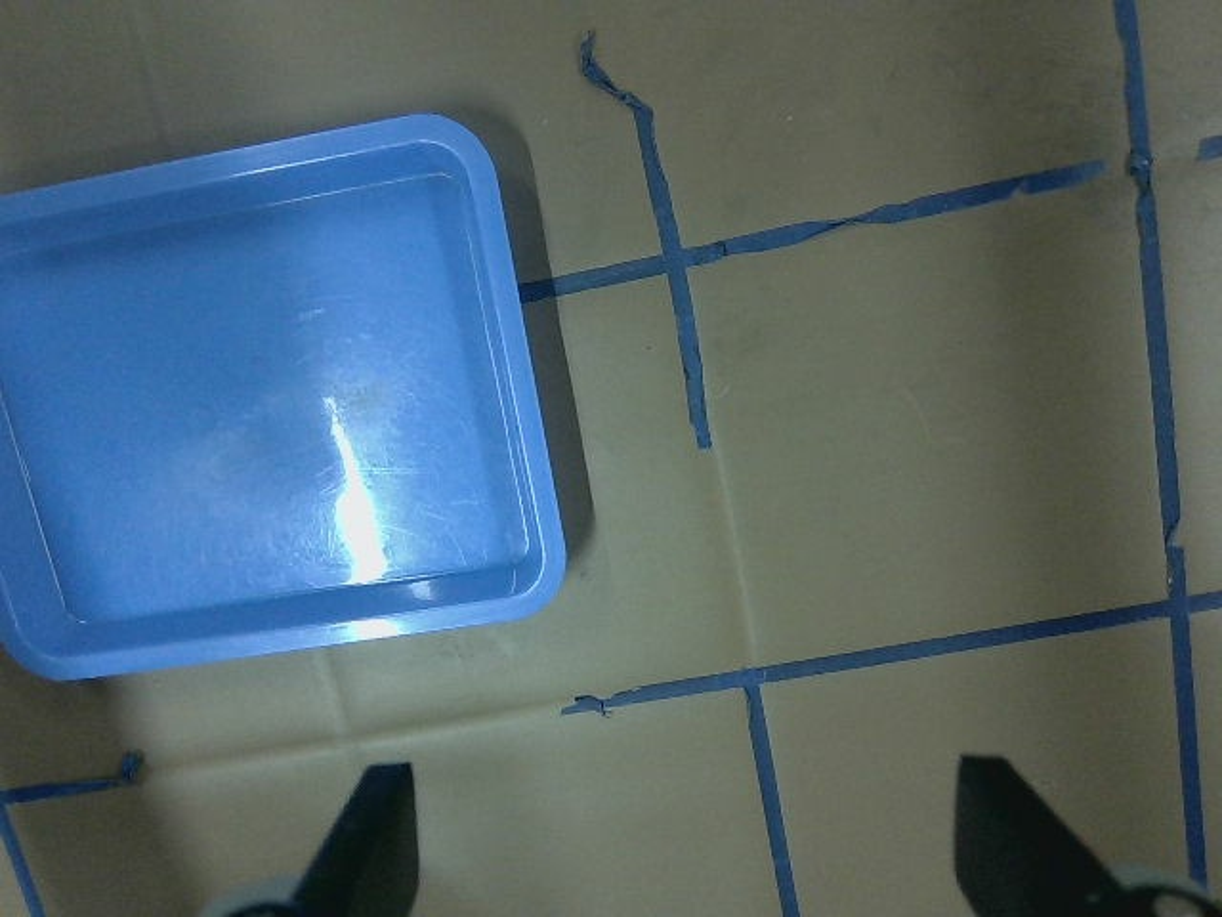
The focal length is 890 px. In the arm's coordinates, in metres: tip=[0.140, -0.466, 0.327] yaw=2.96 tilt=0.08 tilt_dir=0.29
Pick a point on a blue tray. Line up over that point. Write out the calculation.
Blue tray: pixel (273, 447)
Spot straight below the gripper: (679, 474)
Offset right in the image ≈ -0.228 m
Offset up in the image ≈ 0.019 m
Image right, in the arm's axes = (cos(yaw), sin(yaw)) = (cos(2.96), sin(2.96)) = (-0.984, 0.181)
Image up, in the arm's axes = (-sin(yaw), cos(yaw)) = (-0.181, -0.984)
Move = offset right × image right + offset up × image up = -0.228 × (-0.984, 0.181) + 0.019 × (-0.181, -0.984) = (0.221, -0.060) m
Target = tip + move = (0.140, -0.466) + (0.221, -0.060) = (0.361, -0.526) m
Length of the move = √(0.221² + (-0.060)²) = 0.229 m
Lined up before the move (within 0.02 m)? 0.229 ≥ 0.02, so no
